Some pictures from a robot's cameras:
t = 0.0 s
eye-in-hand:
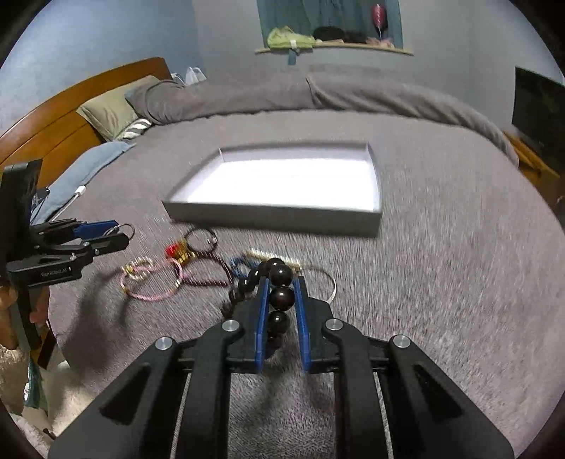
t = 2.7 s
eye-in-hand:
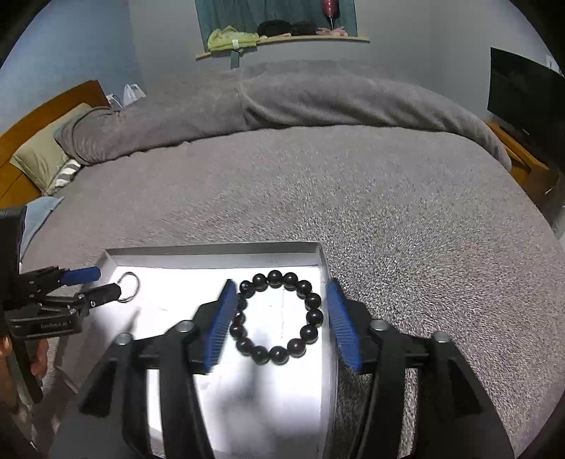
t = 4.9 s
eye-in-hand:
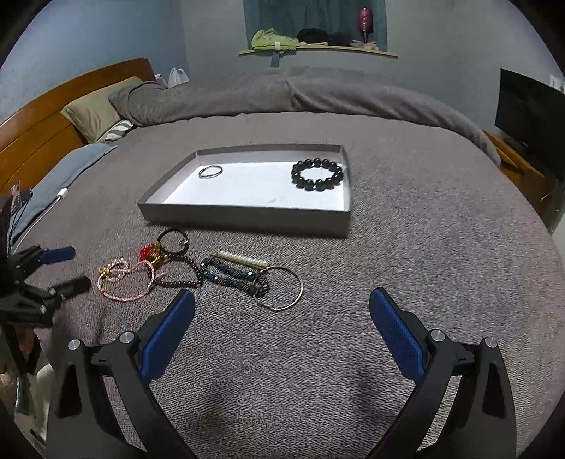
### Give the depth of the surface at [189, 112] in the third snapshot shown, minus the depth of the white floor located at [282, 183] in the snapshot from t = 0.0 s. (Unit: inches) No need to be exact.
18 inches

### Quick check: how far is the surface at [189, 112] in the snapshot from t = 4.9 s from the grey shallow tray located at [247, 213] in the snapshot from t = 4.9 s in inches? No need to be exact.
Roughly 33 inches

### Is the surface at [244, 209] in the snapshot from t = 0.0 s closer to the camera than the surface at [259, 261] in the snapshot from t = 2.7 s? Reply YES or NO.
NO

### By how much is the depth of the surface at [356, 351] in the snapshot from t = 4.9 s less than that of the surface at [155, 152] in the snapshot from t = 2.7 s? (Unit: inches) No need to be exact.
16 inches

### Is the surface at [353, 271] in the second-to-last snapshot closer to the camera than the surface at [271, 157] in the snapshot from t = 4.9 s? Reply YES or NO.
YES

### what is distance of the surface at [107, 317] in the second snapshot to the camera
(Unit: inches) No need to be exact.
Roughly 8 inches

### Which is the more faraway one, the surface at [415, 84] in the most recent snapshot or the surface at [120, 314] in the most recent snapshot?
The surface at [415, 84] in the most recent snapshot

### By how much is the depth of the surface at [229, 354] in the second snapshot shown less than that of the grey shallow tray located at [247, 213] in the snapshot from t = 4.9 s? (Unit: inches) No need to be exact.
3 inches

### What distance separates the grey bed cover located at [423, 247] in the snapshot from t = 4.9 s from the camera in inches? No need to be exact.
Roughly 8 inches

